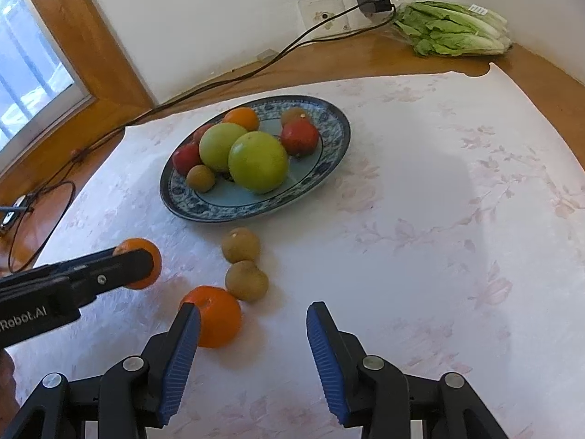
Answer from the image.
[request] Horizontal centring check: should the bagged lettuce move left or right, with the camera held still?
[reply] left
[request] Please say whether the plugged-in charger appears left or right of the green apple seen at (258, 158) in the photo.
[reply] right
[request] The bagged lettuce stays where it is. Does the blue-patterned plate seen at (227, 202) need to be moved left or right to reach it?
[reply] right
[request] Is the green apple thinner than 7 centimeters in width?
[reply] yes
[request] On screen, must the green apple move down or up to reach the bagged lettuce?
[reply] up
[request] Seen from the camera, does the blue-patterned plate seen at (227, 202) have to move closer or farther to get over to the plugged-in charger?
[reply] farther
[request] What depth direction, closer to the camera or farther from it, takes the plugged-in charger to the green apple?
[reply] closer
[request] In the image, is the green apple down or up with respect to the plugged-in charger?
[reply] down
